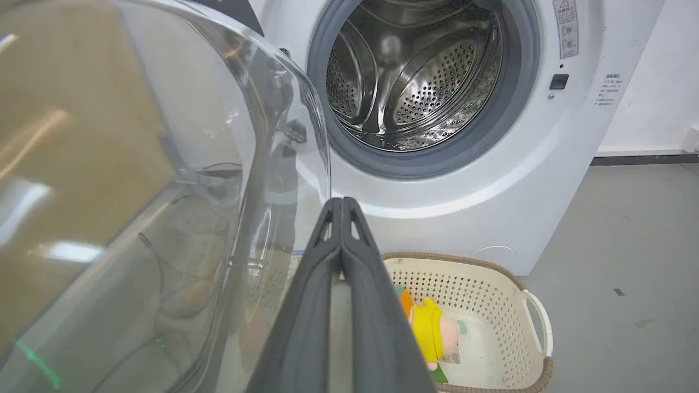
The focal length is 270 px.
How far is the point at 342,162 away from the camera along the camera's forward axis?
1.584 feet

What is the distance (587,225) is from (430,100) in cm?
61.9

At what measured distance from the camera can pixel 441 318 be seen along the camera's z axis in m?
0.52

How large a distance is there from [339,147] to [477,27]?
458 mm

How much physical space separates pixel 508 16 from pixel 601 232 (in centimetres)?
76.5

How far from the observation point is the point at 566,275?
0.66 meters

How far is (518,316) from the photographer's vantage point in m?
0.47

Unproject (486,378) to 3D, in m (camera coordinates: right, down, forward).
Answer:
(0.259, 0.353, 0.484)

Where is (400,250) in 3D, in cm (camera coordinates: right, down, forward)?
(11.4, 13.3, 58.5)

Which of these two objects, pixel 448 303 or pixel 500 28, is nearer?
pixel 500 28

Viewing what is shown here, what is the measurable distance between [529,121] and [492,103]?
0.220 feet

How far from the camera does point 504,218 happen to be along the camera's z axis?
1.709ft

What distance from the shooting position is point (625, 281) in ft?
2.05

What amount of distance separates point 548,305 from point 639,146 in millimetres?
862

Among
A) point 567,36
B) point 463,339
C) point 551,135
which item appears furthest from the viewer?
point 463,339

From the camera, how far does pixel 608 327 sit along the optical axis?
0.55 meters

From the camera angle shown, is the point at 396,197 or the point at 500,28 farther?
the point at 396,197

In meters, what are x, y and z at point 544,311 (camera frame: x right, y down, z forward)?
(0.315, 0.196, 0.416)

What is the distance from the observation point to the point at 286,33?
1.186ft

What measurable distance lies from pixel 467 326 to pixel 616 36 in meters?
0.56

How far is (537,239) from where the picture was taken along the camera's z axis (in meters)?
0.55

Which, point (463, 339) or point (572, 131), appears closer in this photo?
point (572, 131)

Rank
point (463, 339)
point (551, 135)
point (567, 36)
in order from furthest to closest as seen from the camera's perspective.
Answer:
point (463, 339) → point (551, 135) → point (567, 36)
